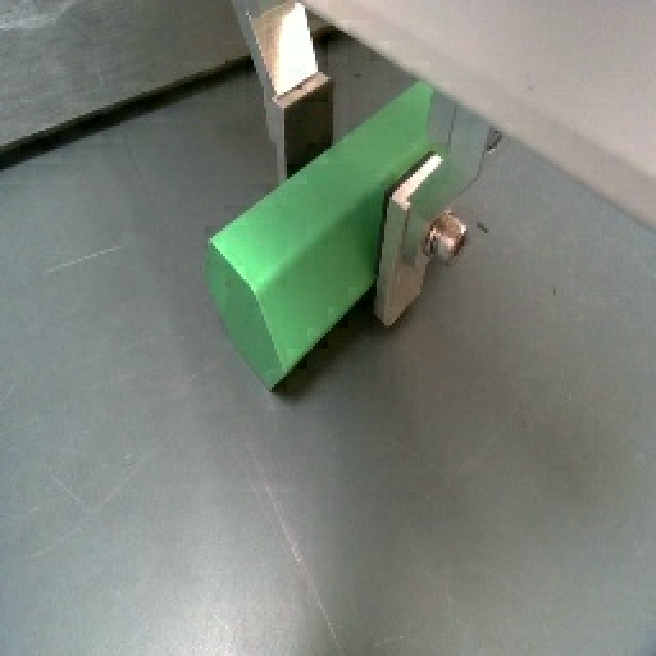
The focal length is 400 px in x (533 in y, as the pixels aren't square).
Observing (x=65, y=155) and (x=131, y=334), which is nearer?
(x=131, y=334)

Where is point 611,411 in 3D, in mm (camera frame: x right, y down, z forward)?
(93, 19, 127)

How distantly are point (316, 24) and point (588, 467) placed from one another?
0.222 meters

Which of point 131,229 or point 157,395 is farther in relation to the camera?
point 131,229

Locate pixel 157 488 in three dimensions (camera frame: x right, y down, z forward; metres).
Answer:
(-0.048, 0.035, 0.117)

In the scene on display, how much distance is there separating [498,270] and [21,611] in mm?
171

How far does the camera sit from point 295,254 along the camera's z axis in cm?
11.8

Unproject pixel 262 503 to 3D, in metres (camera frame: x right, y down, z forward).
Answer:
(-0.016, 0.037, 0.115)

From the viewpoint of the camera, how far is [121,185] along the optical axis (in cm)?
18.3

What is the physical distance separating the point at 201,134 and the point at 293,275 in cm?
11.6

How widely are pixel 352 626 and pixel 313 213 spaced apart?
8.7 centimetres

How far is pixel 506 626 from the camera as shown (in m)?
0.099

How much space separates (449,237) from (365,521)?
2.59 inches

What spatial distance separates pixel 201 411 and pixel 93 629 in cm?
5.0

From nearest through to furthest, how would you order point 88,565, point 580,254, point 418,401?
1. point 88,565
2. point 418,401
3. point 580,254

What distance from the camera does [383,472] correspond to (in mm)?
118

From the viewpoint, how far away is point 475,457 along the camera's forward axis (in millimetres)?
120

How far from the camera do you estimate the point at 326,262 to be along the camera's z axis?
0.125 metres

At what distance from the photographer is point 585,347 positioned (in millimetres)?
139

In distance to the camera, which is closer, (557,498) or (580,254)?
(557,498)

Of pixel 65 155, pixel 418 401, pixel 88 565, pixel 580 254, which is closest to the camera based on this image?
pixel 88 565

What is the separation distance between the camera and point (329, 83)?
14.5 cm

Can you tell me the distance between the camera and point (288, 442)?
0.123 m
